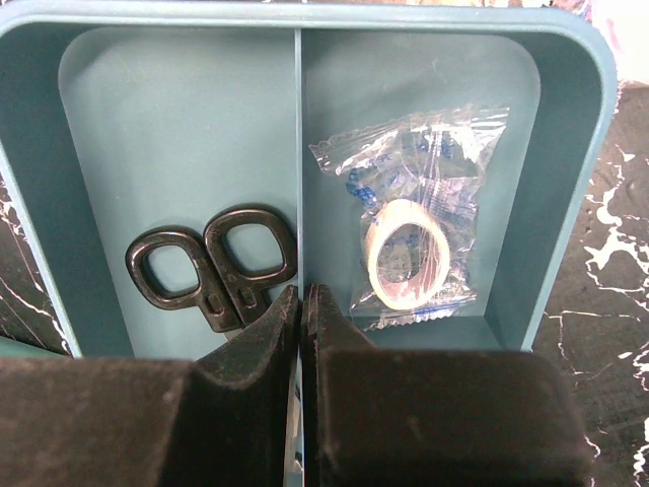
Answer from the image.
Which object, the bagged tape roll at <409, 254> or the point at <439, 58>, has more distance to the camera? Looks like the bagged tape roll at <409, 254>.
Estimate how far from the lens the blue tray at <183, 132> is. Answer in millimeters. 127 mm from the camera.
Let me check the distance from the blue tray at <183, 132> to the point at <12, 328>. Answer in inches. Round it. That's roughly 10 in.
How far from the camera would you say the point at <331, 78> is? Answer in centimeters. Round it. Roughly 12 cm from the viewpoint.
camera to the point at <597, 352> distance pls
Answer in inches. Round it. I'd say 9 in.
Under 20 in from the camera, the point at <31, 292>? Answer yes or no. yes
